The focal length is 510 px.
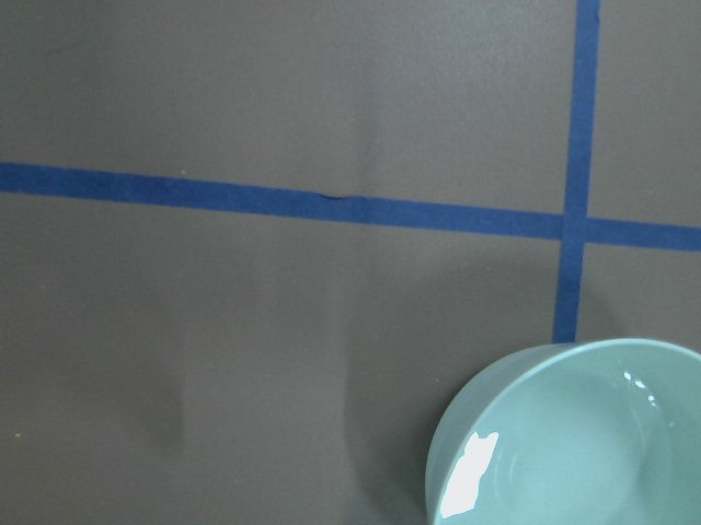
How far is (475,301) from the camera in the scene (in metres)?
0.196

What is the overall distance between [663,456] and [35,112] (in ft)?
0.859

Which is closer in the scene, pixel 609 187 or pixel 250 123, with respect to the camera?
pixel 250 123

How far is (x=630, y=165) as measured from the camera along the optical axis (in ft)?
0.663

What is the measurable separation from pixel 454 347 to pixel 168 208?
0.117 m

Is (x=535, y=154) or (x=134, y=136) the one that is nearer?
(x=134, y=136)

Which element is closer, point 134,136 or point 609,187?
point 134,136

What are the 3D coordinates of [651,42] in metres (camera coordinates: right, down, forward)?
(0.119, -0.089, 0.201)

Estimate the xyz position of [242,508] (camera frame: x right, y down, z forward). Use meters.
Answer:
(-0.040, 0.090, 0.187)

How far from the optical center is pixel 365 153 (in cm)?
18.7

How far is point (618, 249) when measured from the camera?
0.666 feet

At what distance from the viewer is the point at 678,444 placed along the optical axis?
0.630 ft

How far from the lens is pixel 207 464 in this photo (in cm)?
18.5

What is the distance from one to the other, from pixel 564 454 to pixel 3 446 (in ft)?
0.678

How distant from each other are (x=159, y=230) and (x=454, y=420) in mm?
122

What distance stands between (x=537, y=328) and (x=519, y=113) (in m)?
0.084

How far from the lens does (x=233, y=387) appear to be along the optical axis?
185 mm

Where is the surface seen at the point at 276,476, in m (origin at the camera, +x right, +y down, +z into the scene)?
(-0.027, 0.079, 0.188)

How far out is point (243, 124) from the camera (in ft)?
0.591

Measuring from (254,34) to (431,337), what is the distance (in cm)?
12.8

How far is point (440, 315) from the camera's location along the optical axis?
0.194 meters
